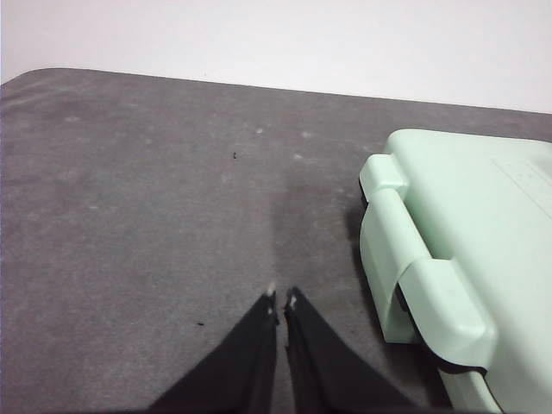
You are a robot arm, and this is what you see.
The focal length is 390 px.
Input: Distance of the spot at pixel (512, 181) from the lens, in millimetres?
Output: 272mm
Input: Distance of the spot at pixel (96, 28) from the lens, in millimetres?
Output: 619mm
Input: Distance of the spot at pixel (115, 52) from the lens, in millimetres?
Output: 641mm
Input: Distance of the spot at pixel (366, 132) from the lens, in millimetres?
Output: 560mm
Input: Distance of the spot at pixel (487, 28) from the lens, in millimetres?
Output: 652mm
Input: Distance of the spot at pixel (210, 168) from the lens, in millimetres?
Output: 421mm
